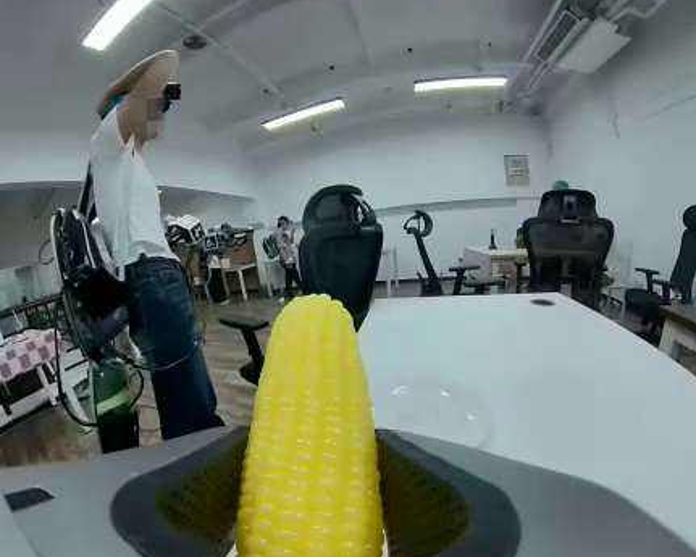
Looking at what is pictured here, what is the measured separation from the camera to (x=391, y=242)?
4.47 meters

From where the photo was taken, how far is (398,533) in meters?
0.07

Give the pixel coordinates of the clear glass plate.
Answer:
(436, 409)

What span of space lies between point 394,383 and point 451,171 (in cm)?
447.4

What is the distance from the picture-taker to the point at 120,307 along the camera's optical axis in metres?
0.46

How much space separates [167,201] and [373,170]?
13.055ft

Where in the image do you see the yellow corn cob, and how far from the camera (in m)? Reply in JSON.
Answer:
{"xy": [307, 472], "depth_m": 0.076}

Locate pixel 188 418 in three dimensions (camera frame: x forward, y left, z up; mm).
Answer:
(541, 457, -400)

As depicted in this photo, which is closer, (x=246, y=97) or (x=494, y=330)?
(x=494, y=330)

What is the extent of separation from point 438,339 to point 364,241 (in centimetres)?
52.8

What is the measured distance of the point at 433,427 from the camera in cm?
22.2

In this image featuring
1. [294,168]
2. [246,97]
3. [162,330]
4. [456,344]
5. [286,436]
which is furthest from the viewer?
[294,168]

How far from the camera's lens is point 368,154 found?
428.0 centimetres

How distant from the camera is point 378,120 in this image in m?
4.12

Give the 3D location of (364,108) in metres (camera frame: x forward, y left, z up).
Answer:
(3.893, -0.339, 2.910)

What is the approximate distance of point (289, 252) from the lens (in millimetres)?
4478

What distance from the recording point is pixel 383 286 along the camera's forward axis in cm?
455.7

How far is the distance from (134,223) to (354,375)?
2.376 ft

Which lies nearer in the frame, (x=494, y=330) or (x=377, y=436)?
(x=377, y=436)
